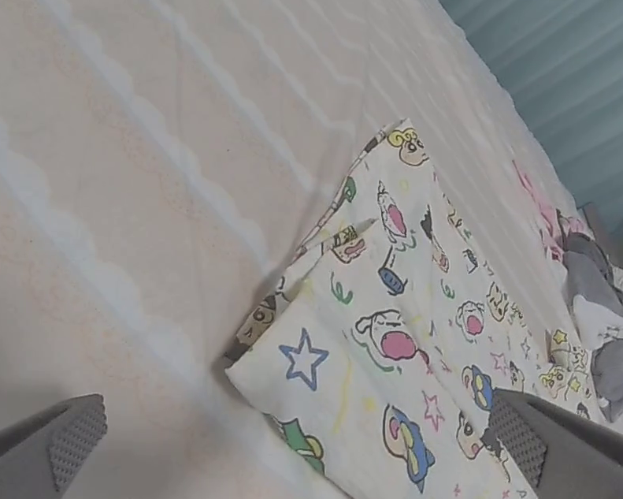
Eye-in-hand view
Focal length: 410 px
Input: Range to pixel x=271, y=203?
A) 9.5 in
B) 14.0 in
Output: A
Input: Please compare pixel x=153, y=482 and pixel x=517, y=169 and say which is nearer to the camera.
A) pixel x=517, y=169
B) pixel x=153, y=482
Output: B
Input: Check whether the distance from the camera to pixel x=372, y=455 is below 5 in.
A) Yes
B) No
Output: B
